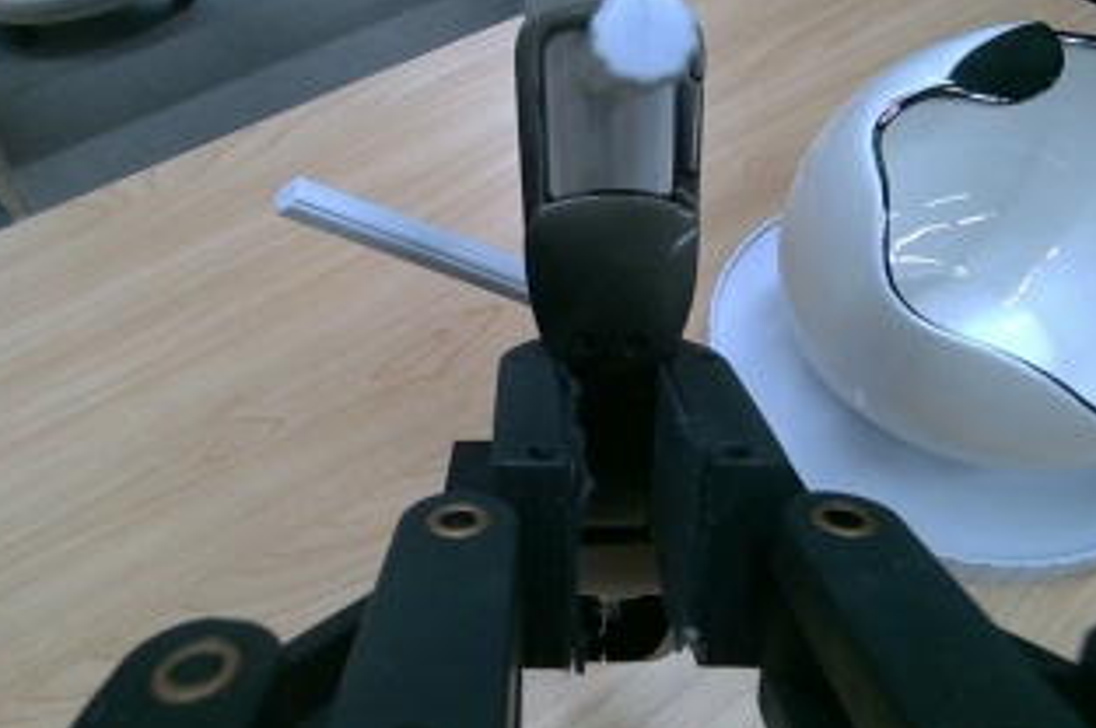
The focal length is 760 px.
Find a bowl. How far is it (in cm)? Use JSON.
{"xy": [1027, 218], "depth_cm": 26.1}
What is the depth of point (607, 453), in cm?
10.7
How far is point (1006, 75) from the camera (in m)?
0.201
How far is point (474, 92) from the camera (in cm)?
40.4
